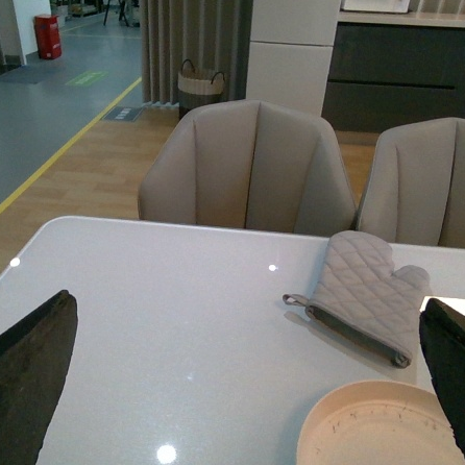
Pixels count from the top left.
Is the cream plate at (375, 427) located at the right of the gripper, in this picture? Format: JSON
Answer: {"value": true}
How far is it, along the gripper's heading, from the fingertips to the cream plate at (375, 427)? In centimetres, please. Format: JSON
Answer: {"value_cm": 18.6}
